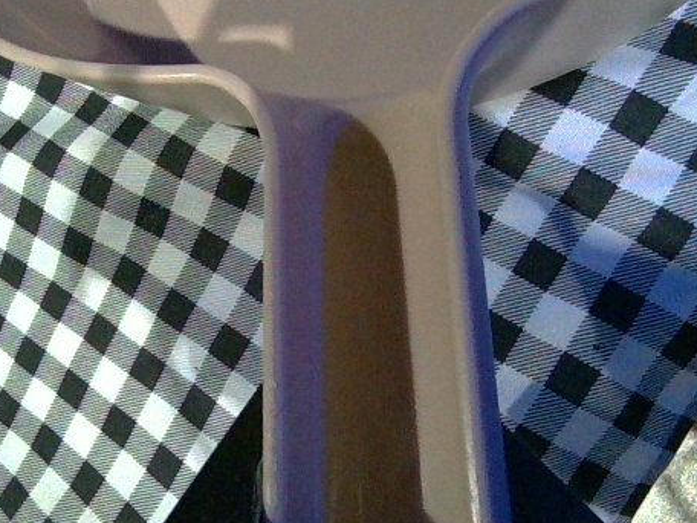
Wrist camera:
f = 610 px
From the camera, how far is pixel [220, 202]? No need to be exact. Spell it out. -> Seven inches.
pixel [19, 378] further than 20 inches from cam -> No.
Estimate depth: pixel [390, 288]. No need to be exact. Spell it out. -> Four inches.
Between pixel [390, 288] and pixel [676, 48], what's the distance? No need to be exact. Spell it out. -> Four inches.
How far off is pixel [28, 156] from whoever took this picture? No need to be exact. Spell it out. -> Eight inches.
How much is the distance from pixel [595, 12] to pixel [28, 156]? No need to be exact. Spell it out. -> Seven inches.
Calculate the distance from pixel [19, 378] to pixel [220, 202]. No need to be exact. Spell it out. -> Four inches.
